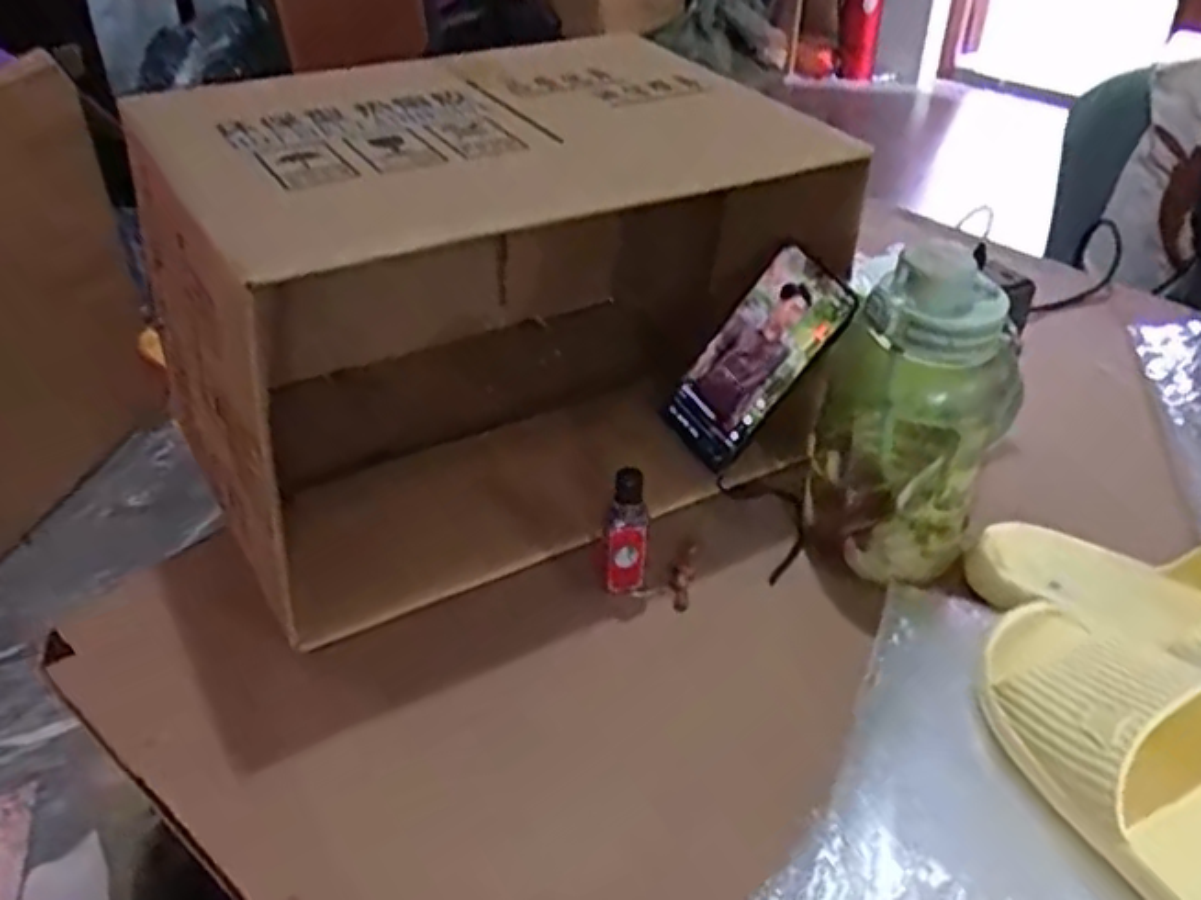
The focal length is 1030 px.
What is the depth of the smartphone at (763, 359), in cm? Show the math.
Edges: (827, 269), (688, 447)
True size parallel to the image plane ≈ 15.9 cm
Size in pixels = √((827 - 688)² + (447 - 269)²) = 226 px
Distance from the camera = focal length · true size / size in pixels = 1030 · 15.9 / 226 = 72.5 cm
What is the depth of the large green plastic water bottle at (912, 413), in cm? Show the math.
Edges: (975, 253), (849, 568)
True size parallel to the image plane ≈ 20.9 cm
Size in pixels = √((975 - 849)² + (568 - 253)²) = 339 px
Distance from the camera = focal length · true size / size in pixels = 1030 · 20.9 / 339 = 63.5 cm
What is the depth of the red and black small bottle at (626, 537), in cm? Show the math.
Edges: (630, 465), (621, 594)
True size parallel to the image plane ≈ 8.0 cm
Size in pixels = √((630 - 621)² + (594 - 465)²) = 129 px
Distance from the camera = focal length · true size / size in pixels = 1030 · 8.0 / 129 = 63.9 cm
